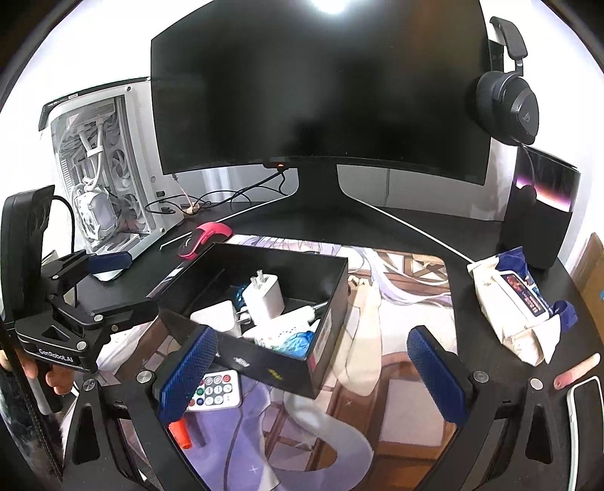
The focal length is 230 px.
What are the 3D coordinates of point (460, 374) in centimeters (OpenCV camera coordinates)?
(5.4, 4.1, 6.5)

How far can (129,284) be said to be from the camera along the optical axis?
0.341 m

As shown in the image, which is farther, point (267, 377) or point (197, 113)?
point (197, 113)

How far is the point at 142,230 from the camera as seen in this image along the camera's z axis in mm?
465

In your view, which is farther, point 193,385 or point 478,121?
point 478,121

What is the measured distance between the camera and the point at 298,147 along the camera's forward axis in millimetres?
306

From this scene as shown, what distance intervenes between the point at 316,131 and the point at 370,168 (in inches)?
8.39

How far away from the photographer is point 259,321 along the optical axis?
0.234m

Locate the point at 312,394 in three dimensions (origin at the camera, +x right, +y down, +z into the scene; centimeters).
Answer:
(0.0, 10.9, 17.0)

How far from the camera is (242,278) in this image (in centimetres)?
29.3

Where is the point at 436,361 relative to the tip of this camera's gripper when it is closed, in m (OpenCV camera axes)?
(0.049, 0.003, -0.052)

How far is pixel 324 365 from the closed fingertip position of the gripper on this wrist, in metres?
0.077

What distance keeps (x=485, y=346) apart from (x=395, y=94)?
317 mm

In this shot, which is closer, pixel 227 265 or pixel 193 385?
pixel 193 385

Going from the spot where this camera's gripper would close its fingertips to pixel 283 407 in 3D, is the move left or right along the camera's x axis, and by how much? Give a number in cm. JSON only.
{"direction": "left", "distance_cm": 2.6}

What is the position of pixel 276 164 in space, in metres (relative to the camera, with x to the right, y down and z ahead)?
(-0.055, -0.151, 0.332)

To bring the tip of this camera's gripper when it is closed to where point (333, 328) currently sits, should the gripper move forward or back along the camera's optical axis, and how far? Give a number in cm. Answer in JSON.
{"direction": "forward", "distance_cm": 6.8}

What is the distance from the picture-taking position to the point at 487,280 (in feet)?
0.770

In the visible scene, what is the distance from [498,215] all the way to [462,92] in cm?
37.5

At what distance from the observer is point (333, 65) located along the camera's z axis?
21.9 cm

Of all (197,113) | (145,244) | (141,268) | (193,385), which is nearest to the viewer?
(193,385)

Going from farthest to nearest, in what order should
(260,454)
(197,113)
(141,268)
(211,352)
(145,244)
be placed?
(145,244)
(141,268)
(197,113)
(260,454)
(211,352)

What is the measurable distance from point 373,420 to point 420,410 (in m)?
0.043

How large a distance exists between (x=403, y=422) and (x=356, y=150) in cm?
31.5

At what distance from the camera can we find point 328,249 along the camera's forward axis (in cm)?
36.7

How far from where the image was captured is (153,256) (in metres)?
0.413

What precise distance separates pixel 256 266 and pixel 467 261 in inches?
11.83
